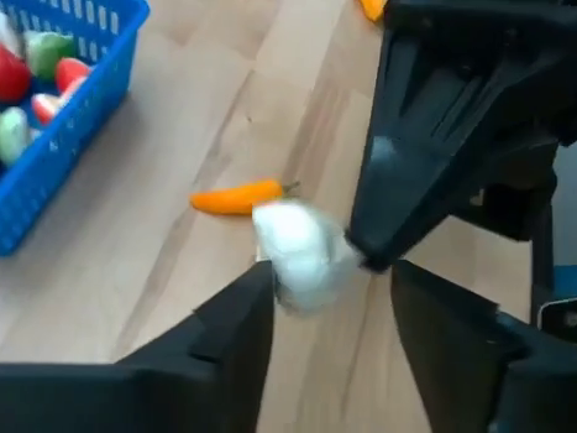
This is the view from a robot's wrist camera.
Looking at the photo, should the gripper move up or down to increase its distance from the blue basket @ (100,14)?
Down
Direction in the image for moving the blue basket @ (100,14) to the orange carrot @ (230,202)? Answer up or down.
Down
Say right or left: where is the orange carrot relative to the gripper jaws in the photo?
Left
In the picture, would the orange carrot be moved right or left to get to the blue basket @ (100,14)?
Left
